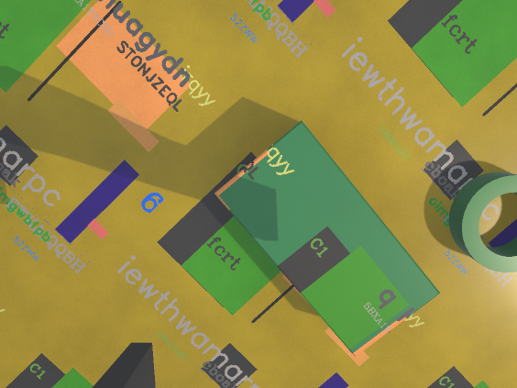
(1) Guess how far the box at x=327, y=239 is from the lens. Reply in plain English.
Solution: Roughly 20.3 centimeters.
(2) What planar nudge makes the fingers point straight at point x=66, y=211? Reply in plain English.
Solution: Just 13.3 centimeters left and 1.7 centimeters up.
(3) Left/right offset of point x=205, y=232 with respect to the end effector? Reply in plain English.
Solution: Close to 6.0 centimeters left.
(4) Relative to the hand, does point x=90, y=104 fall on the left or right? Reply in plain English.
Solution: left
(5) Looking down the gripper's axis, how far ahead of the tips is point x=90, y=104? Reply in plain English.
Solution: Close to 12.9 centimeters.
